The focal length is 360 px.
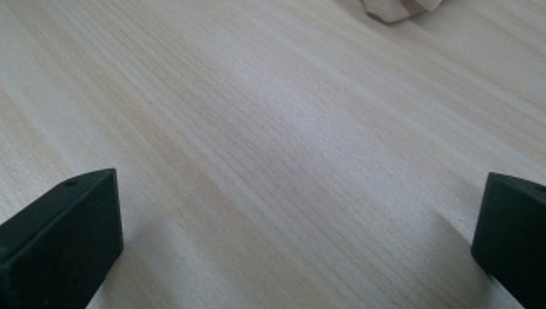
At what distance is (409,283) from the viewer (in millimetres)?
92

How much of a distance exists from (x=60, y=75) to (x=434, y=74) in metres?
0.127

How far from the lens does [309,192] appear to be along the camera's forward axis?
10.3 centimetres

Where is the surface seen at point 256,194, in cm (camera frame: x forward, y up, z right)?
(10.2, -1.1, -0.5)

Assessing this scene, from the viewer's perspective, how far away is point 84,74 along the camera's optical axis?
12.0 centimetres

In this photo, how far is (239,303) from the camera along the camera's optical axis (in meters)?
0.089

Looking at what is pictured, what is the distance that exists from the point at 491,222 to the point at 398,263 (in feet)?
0.081

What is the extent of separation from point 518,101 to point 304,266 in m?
0.089

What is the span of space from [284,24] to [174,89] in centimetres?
4.8

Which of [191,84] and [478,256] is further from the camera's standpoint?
[191,84]

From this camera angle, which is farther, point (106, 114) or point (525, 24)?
point (525, 24)

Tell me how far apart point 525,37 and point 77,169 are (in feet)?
0.520

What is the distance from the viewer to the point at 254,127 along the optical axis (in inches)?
4.43

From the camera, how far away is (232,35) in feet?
0.427

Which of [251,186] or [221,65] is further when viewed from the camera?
[221,65]

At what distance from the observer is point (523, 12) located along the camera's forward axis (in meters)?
0.140

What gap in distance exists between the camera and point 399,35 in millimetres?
132

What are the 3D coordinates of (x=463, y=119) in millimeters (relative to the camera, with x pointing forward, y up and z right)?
(116, 11, 60)

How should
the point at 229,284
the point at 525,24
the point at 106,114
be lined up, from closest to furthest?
the point at 229,284 → the point at 106,114 → the point at 525,24

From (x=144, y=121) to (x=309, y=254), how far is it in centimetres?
6.4

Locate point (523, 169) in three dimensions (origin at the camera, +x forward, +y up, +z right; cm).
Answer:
(10.9, -0.4, 7.3)

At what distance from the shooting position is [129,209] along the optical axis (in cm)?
9.9

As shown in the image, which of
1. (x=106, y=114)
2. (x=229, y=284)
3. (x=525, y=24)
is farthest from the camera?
(x=525, y=24)
